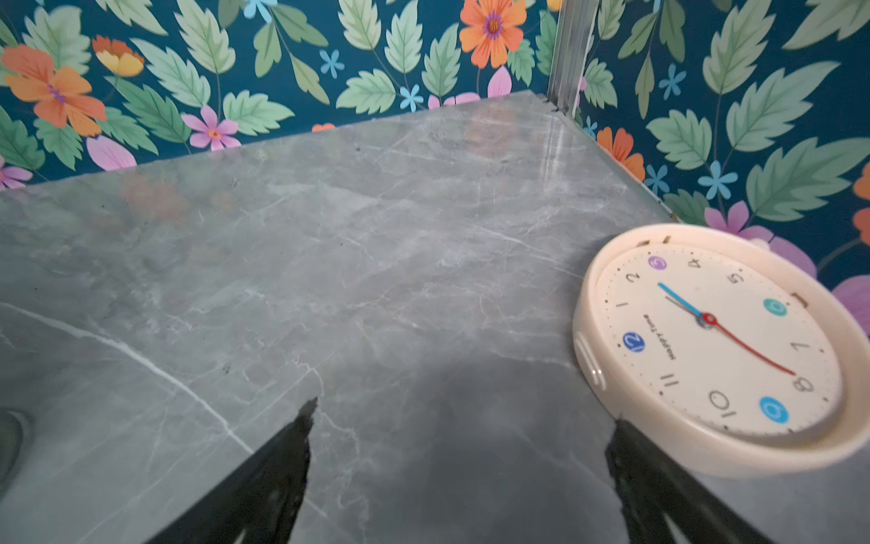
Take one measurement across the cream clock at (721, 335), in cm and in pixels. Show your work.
Actual size ≈ 13.2 cm
Edge pixels: (721, 233), (721, 477)
Size in pixels = 477 - 233 = 244 px
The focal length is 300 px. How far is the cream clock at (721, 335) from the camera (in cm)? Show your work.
Distance = focal length × actual size / size in pixels = 300 × 13.2 / 244 = 16.2 cm
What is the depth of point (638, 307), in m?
0.171
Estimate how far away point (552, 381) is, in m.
0.174
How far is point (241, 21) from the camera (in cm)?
32.0
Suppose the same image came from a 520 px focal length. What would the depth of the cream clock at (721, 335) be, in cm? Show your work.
Distance = focal length × actual size / size in pixels = 520 × 13.2 / 244 = 28.1 cm
